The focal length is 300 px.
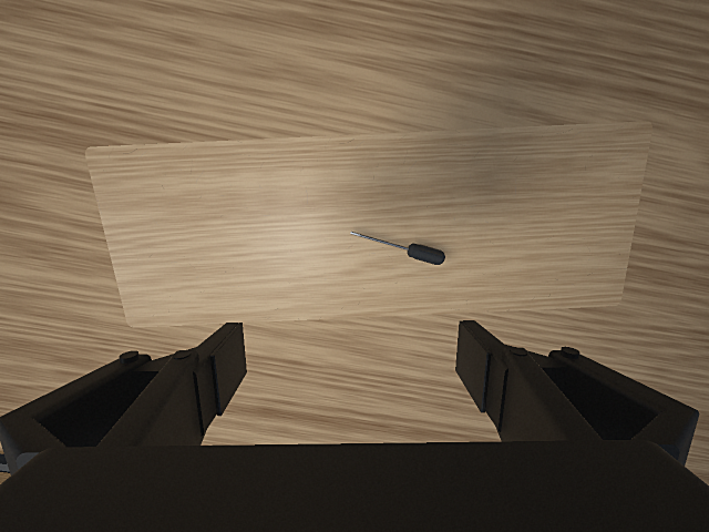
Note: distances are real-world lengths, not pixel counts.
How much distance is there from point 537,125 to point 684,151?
15.9cm

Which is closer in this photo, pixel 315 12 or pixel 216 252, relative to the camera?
pixel 315 12

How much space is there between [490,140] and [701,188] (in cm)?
23.9

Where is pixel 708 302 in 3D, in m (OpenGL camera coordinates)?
(0.418, -0.043, -0.359)

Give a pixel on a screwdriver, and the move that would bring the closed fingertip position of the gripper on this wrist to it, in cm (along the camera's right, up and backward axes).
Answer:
(414,251), offset (6.6, 4.8, -20.5)

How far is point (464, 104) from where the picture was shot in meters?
0.304

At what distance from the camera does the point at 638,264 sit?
13.66 inches

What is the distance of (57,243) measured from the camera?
33.6 centimetres

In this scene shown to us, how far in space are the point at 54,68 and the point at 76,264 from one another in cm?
19.6

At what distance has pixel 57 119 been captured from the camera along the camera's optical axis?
1.000ft

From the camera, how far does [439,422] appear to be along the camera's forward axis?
0.398 m

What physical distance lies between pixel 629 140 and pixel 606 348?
240 mm

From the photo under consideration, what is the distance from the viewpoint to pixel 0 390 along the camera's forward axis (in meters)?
0.381

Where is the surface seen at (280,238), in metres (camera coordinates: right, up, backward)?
(-0.081, 0.030, -0.336)

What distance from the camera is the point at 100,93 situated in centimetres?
29.9

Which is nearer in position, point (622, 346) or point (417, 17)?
point (417, 17)

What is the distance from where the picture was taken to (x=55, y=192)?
32.2 cm

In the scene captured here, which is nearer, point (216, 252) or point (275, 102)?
point (275, 102)
